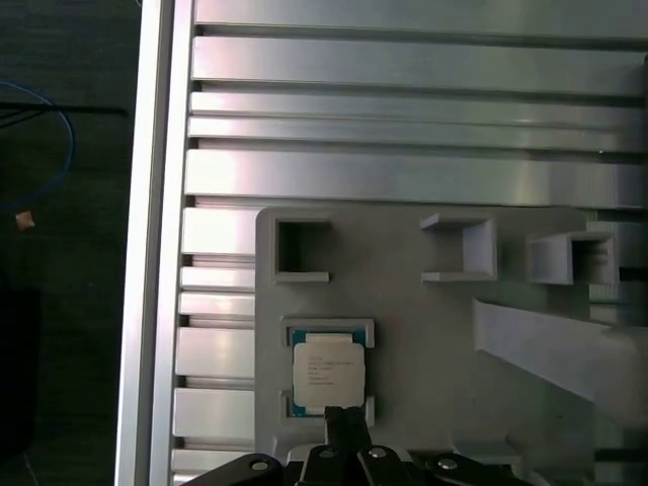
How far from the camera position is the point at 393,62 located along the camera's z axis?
0.894 ft

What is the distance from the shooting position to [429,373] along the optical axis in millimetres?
256

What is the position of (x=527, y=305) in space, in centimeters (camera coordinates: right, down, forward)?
(13.2, 3.7, 25.9)

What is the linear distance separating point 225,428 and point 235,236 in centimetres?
12.6

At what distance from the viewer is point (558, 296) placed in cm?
26.0

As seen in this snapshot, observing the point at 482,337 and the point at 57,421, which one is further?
the point at 57,421

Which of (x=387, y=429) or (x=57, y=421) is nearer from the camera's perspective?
(x=387, y=429)

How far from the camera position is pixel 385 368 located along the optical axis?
0.840 ft

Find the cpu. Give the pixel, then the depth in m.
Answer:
(326, 370), 0.240 m

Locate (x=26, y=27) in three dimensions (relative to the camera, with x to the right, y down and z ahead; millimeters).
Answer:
(-874, -646, 1164)

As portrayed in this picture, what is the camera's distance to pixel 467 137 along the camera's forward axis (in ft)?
0.887

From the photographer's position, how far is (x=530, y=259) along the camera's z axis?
0.847ft

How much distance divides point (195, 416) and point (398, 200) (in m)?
0.195

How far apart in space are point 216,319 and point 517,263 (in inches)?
7.95

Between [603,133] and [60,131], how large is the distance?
4.342ft

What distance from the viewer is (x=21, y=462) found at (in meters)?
1.104

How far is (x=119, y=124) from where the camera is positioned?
1141 millimetres

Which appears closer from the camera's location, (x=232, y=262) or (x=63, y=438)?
(x=232, y=262)
